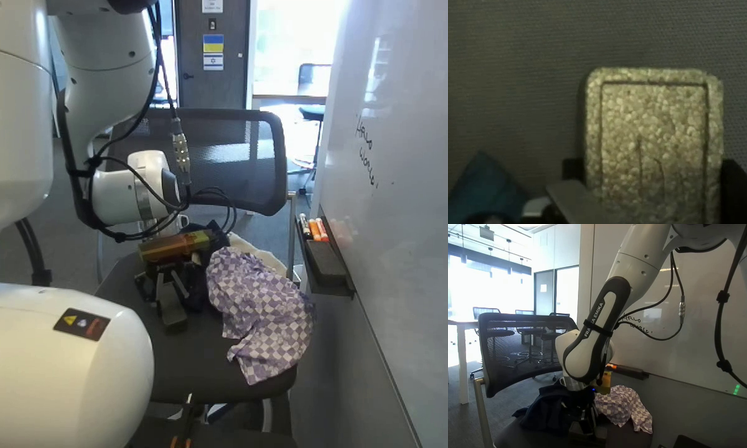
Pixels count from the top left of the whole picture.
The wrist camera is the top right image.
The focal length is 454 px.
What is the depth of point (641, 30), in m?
0.199
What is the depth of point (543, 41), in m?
0.198
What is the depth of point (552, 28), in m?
0.198
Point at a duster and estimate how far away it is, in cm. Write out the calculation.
Location: (655, 132)
Edges: (584, 177), (719, 177)
Size in pixels = 719 - 584 = 135 px
Physical size ≈ 4.8 cm
Depth = focal length · physical size / size in pixels = 454 · 4.8 / 135 = 16.1 cm
